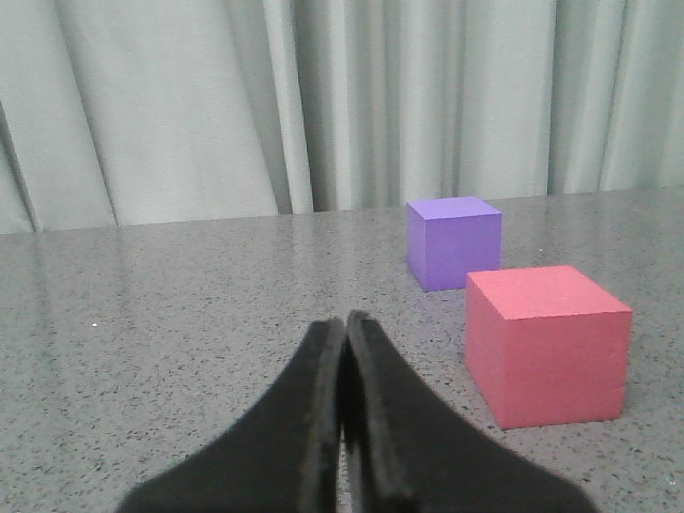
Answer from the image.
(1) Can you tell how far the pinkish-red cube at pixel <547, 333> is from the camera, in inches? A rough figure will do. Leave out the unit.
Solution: 9
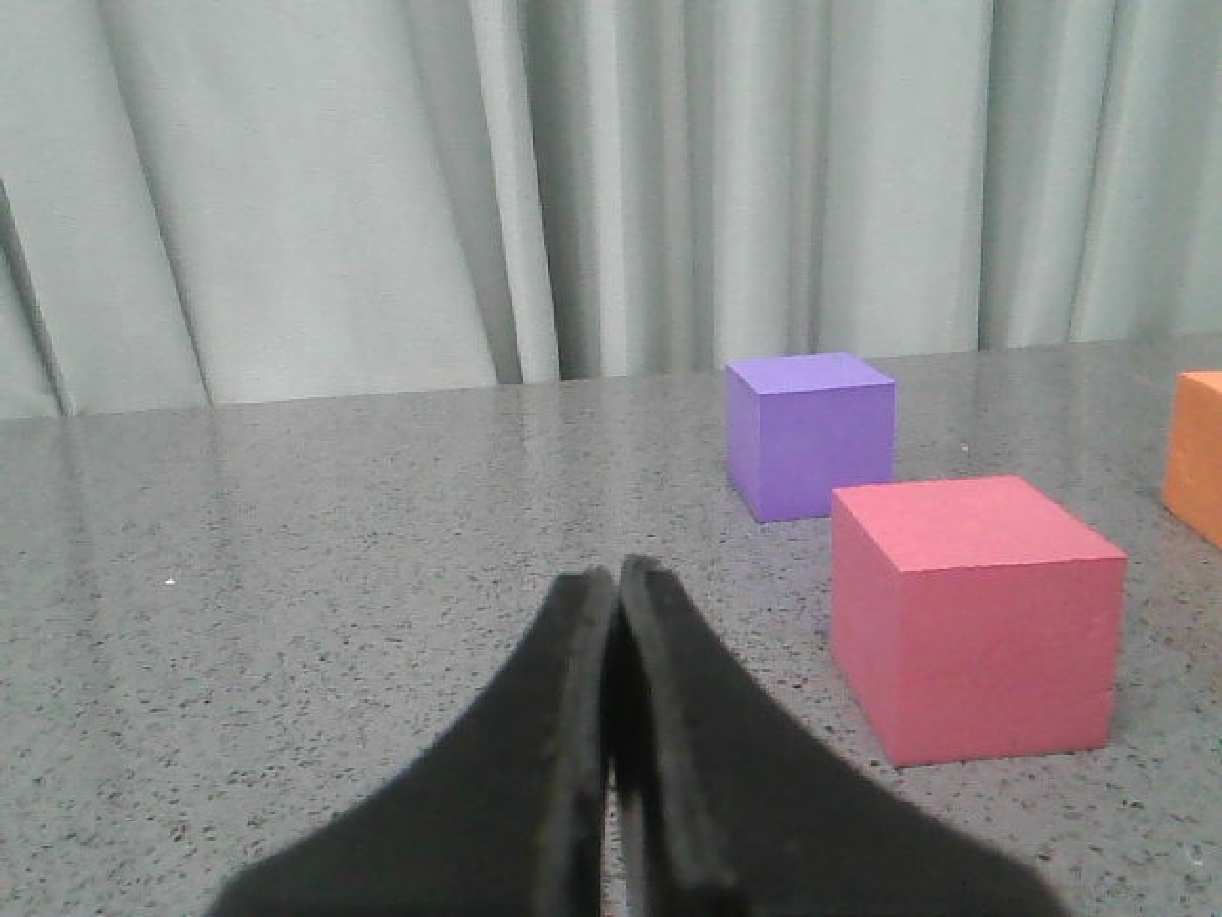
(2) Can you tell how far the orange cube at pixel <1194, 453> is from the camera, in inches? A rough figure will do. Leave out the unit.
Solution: 15
